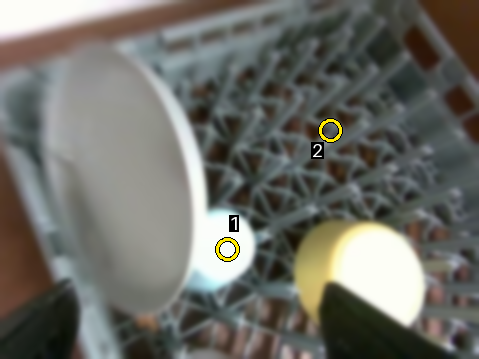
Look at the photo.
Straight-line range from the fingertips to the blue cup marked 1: 16.4 cm.
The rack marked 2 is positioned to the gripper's right.
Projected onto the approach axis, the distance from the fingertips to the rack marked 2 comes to 34.8 cm.
